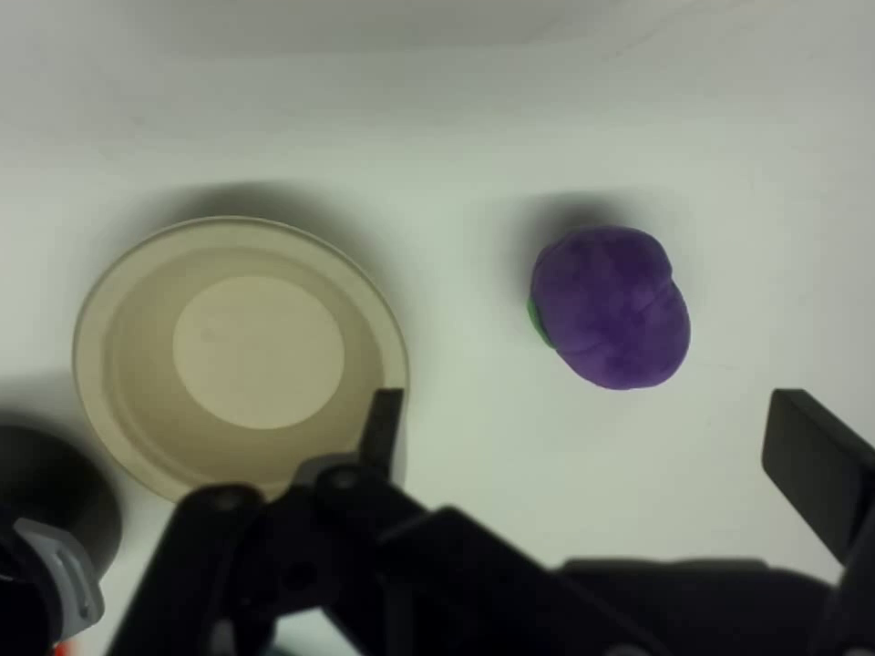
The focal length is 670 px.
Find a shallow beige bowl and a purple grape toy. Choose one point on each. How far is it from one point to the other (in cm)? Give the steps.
Shallow beige bowl: pixel (240, 343), depth ≈ 34.9 cm
Purple grape toy: pixel (608, 308), depth ≈ 29.1 cm
Offset across the image ≈ 17.9 cm
Depth offset = 34.9 − 29.1 = 5.8 cm
Straight-line distance = √(offset across the image² + depth offset²) = √(17.9² + 5.8²) = 18.8 cm
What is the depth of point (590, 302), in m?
0.29
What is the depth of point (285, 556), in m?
0.11
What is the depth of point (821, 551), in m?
0.43
